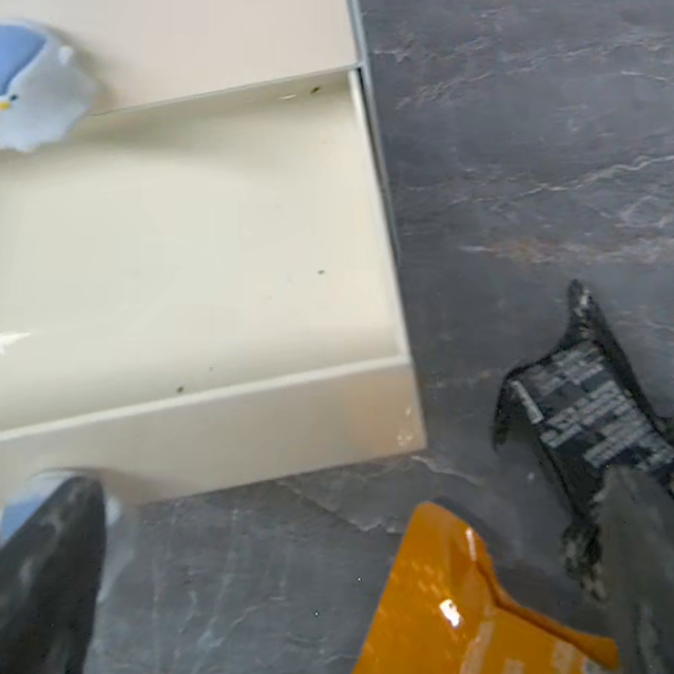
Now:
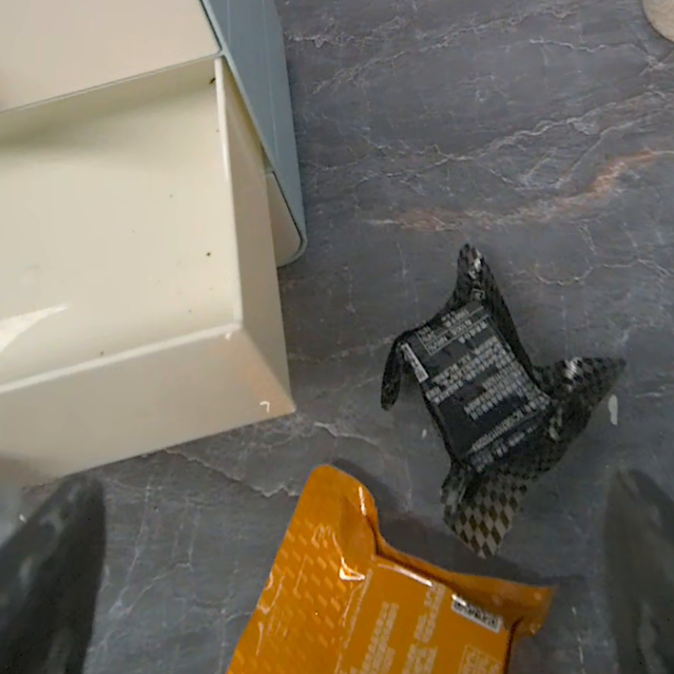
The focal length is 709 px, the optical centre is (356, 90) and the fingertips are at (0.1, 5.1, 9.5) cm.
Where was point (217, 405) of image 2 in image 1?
[354, 436]
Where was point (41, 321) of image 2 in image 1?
[151, 330]
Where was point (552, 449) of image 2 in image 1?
out of view
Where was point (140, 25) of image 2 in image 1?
[286, 30]
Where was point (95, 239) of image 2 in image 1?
[200, 248]
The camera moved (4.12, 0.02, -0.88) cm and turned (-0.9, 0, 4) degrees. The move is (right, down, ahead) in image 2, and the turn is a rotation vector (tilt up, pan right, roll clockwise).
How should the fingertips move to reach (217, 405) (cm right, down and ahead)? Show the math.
In image 1: (354, 436)
Lens distortion: small
Without the rotation = (354, 436) rotated by (0.9, 0, -4) degrees = (378, 422)
Shift in x = 378 − 217 = 161 px
Pixels from centre = 378 − 356 = 22 px
Depth = (focal length × move right − pixels from centre × move ahead) / shift = (709 × 4.12 − 22 × (-0.88)) / 161 = (2921.08 − (-19.36)) / 161 = 2940.44 / 161 = 18.3 cm
Right of the camera ≈ -3.6 cm
Down from the camera ≈ 7.6 cm
Offset = (right, down, depth) − fingertips = (-3.6, 7.6, 18.3) − (0.1, 5.1, 9.5) = (-3.7, 2.5, 8.8) cm
Between the fingers? no
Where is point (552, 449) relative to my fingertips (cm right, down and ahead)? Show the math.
In image 1: out of view, so can't triangulate
Depth ≈ 20.8 cm
Right of the camera ≈ 5.8 cm
Down from the camera ≈ 9.9 cm
Offset = (right, down, depth) − fingertips = (5.8, 9.9, 20.8) − (0.1, 5.1, 9.5) = (5.7, 4.8, 11.3) cm
Between the fingers? no
